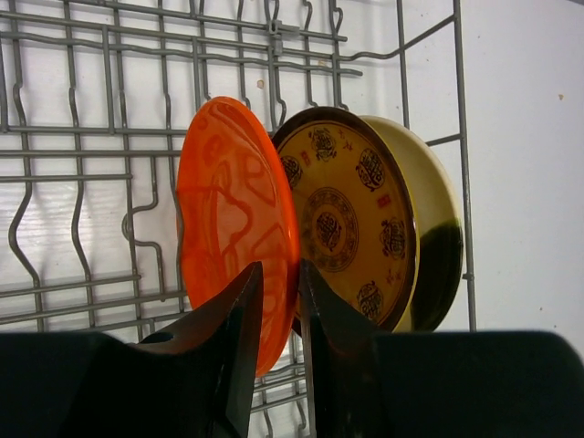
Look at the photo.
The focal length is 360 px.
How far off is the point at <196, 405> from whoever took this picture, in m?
I'd estimate 0.062 m.
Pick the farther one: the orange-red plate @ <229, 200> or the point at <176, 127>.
Farther: the point at <176, 127>
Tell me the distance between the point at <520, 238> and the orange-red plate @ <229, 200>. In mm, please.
Around 369 mm, point to point.
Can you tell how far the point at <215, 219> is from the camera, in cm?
I'd estimate 19.9 cm.
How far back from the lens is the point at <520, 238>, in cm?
The depth is 40.8 cm.
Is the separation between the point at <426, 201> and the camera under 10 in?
yep
